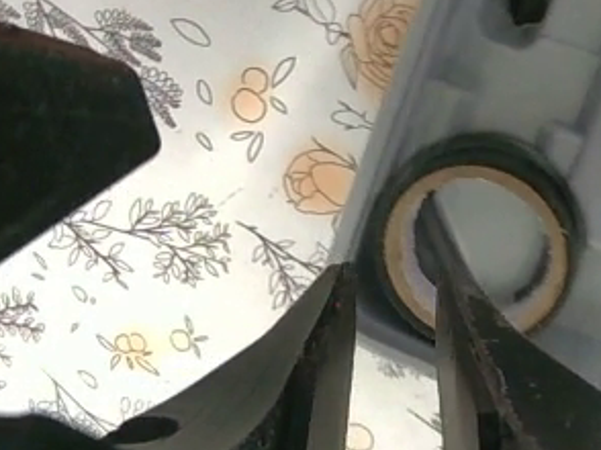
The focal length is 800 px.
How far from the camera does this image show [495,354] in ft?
0.318

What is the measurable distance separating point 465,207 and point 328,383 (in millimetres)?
92

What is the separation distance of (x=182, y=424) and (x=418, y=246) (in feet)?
0.340

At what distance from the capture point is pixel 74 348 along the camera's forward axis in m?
0.226

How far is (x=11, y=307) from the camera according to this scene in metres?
0.229

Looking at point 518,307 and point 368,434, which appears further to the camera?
point 368,434

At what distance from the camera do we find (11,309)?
23.0cm

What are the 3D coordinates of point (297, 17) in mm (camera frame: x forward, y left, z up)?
(189, 0, 49)

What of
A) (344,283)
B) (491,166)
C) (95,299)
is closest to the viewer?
(344,283)

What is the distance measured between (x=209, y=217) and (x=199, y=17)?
5.0 centimetres

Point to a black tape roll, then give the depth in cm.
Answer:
[473, 226], 17.5 cm

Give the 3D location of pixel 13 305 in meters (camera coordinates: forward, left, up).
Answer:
(0.229, 0.077, -0.022)

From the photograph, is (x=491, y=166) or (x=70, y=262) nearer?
(x=491, y=166)

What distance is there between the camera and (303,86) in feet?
0.630

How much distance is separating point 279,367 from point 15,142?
0.126 ft

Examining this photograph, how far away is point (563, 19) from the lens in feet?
0.526

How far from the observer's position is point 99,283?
22.0 centimetres

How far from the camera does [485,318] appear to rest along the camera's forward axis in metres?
0.111
